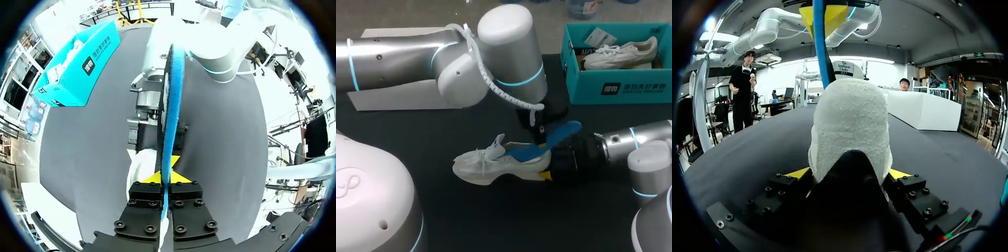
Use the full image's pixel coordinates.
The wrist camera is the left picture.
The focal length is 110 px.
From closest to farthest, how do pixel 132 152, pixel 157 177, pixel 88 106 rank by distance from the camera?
pixel 157 177 < pixel 132 152 < pixel 88 106

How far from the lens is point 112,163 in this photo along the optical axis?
0.871 feet

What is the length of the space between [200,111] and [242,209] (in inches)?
14.27

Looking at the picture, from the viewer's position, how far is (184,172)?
265 mm

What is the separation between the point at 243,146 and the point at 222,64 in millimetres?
251

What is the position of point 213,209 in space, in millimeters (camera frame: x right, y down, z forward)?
(134, 231, 235)

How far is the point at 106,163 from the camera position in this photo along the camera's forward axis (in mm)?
264

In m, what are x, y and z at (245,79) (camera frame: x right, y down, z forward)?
(0.346, -0.216, 0.362)

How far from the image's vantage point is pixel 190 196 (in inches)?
2.86

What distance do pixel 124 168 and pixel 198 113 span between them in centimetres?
25.7

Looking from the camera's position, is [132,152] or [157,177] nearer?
[157,177]

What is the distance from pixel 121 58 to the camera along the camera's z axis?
37.3 cm

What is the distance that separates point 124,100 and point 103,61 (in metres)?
0.234

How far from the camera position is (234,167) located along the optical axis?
268 mm

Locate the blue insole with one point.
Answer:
[169,94]

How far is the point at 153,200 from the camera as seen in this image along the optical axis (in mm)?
71

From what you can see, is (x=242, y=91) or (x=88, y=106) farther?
(x=242, y=91)

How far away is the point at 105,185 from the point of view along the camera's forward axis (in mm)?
247
